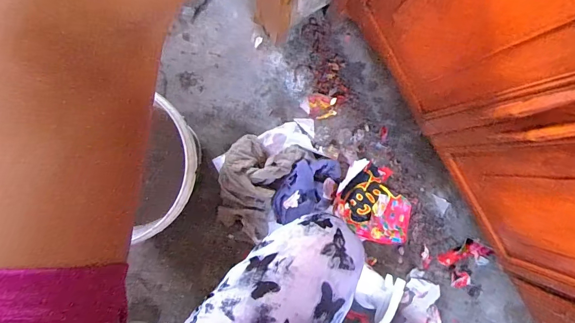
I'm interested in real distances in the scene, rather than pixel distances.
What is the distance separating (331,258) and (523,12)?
0.328 meters

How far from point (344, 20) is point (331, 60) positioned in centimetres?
9.1

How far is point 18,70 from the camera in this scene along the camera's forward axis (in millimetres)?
127

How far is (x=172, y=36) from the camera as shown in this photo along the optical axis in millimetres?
801

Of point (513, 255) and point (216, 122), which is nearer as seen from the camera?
point (513, 255)

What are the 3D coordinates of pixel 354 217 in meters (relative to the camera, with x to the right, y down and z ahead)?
(0.149, 0.125, 0.829)

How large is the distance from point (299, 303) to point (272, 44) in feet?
1.901

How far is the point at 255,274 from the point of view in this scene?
480 millimetres

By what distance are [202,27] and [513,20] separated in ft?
2.015

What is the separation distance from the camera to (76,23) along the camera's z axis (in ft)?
0.459

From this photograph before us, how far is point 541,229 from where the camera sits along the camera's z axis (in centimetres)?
54.0

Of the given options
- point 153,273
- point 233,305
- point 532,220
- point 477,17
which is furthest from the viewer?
point 153,273

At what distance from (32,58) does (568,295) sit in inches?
28.30

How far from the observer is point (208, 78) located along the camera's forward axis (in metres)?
0.818

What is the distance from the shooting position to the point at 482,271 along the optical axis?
0.861 metres

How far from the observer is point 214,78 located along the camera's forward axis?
0.821 m

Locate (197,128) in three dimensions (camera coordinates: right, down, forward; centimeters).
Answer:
(-19.6, -7.3, 81.1)

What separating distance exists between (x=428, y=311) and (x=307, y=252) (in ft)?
1.789

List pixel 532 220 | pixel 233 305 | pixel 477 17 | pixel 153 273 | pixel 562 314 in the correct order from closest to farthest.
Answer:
pixel 477 17 < pixel 233 305 < pixel 532 220 < pixel 562 314 < pixel 153 273

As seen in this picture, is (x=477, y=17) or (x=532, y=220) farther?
(x=532, y=220)

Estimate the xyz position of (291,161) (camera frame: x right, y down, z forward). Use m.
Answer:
(0.008, 0.001, 0.782)

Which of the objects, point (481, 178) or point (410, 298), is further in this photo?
point (410, 298)

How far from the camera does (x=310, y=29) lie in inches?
32.82
